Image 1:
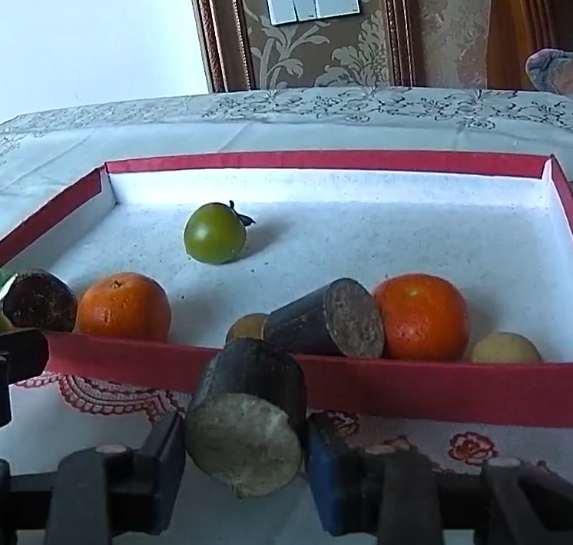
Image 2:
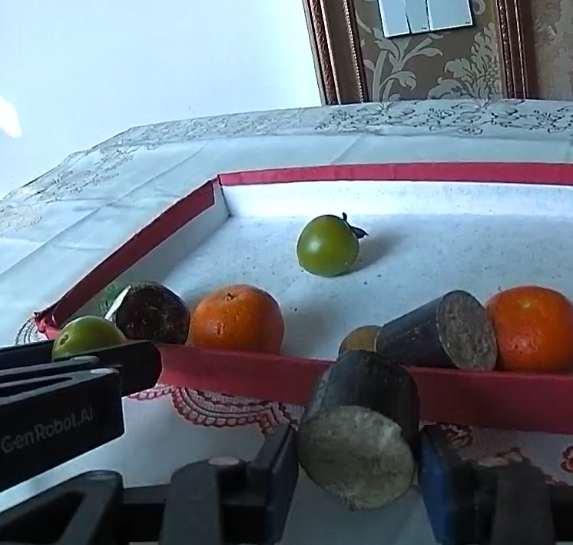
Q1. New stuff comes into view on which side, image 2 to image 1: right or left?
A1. Right

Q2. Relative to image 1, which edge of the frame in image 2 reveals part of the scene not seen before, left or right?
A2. Left

